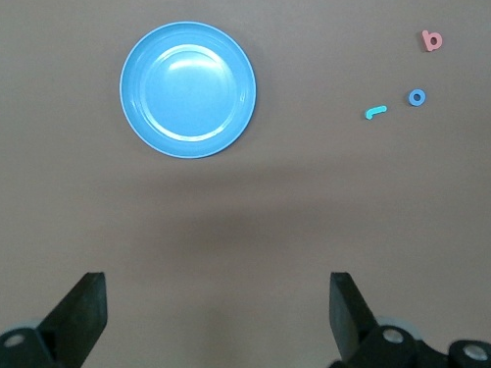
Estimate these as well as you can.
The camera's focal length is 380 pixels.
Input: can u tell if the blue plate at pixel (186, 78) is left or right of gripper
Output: left
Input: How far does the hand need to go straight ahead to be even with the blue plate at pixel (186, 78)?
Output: about 41.6 cm
